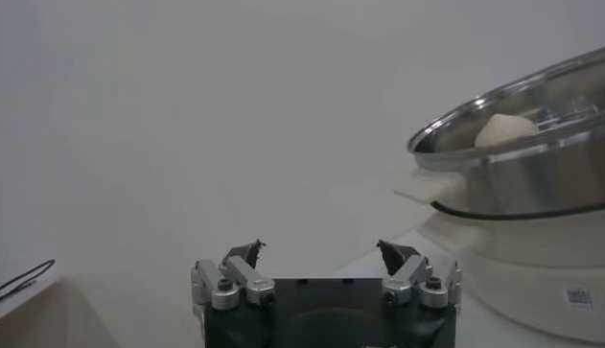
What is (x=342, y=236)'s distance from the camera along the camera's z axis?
0.679 metres

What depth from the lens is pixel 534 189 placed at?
255 millimetres

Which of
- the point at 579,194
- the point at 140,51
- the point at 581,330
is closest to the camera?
the point at 579,194

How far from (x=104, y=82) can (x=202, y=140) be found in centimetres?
20.3

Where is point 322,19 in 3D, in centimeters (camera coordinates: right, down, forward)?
(3.8, -29.3, 59.8)

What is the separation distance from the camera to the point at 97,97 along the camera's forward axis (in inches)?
22.82

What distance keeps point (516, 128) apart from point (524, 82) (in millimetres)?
94

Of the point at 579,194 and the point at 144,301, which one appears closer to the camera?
the point at 579,194

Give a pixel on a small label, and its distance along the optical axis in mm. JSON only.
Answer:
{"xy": [577, 297], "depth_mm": 268}

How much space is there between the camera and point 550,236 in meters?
0.261

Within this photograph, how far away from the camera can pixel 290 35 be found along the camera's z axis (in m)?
0.597

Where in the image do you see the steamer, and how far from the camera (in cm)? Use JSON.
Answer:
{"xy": [532, 170], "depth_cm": 25.0}

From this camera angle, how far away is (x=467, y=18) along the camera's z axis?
62.7 cm

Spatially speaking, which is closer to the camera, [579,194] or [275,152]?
[579,194]

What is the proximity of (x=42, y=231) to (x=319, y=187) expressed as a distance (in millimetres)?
553

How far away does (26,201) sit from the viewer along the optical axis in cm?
60.0

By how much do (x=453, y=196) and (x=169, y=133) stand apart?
50.9cm

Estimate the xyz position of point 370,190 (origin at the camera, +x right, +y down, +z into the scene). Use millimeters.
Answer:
(144, 34, 667)

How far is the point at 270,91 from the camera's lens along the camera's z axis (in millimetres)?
610
